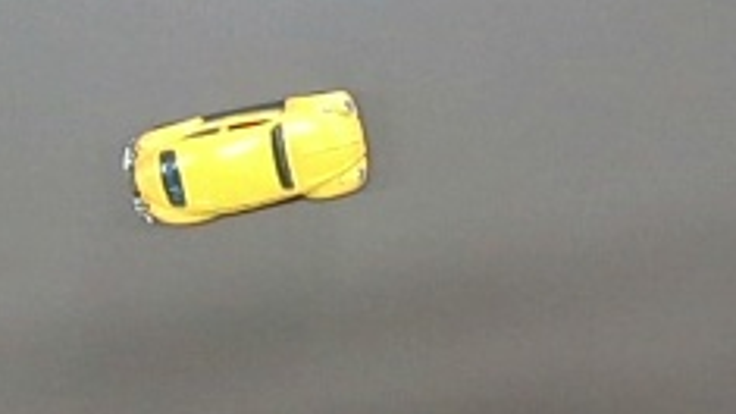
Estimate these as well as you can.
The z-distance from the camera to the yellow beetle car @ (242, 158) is 0.540 meters.
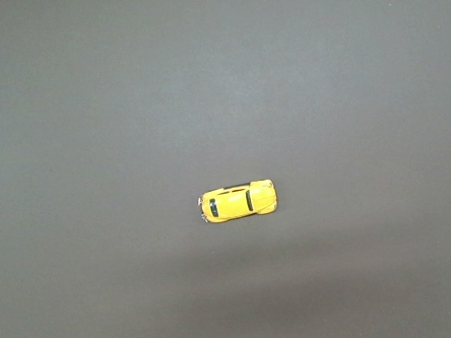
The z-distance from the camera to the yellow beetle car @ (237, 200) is 0.545 meters.
